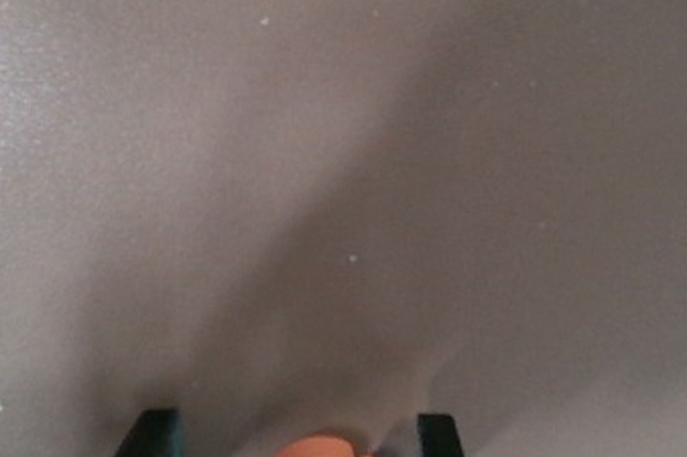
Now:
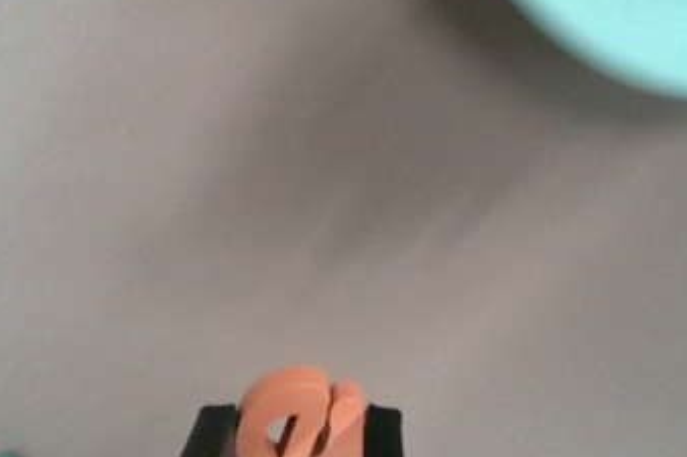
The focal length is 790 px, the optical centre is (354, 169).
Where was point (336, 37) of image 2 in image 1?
out of view
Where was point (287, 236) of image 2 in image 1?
[515, 178]
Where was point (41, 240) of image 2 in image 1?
[148, 193]
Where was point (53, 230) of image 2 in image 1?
[165, 177]
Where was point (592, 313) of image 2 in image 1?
out of view
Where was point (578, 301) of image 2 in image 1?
out of view
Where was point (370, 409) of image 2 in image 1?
on the gripper
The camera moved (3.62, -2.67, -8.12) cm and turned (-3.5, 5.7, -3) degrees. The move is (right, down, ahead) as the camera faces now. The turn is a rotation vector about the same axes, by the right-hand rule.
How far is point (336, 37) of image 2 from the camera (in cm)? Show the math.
In image 1: out of view, so can't triangulate
Estimated depth: about 22.3 cm
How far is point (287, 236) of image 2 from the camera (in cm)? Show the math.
In image 1: (515, 178)
Lens distortion: small
Without the rotation = (515, 178) rotated by (3.5, -5.7, 3) degrees = (435, 136)
Disparity in x = 435 - 287 = 148 px
Pixels from centre = 435 - 354 = 81 px
Depth = (focal length * move right - pixels from centre * move ahead) / disparity = (790 * 3.62 - 81 * (-8.12)) / 148 = (2859.8 - (-657.72)) / 148 = 3517.52 / 148 = 23.8 cm
